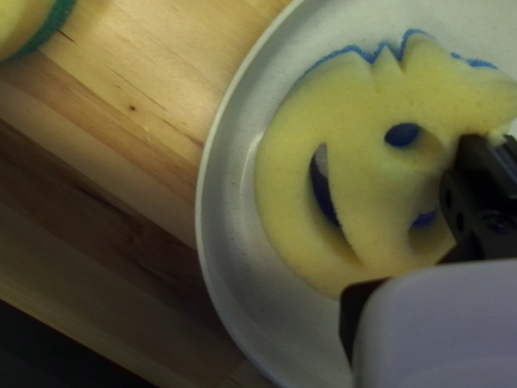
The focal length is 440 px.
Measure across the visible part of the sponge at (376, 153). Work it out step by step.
True span ≈ 10.3 cm
Opposite edges: (309, 280), (436, 41)
Apparent span = sqrt((436 - 309)^2 + (280 - 41)^2) = 271 px
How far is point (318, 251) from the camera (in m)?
0.176
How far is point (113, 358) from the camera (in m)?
0.237
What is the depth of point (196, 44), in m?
0.182
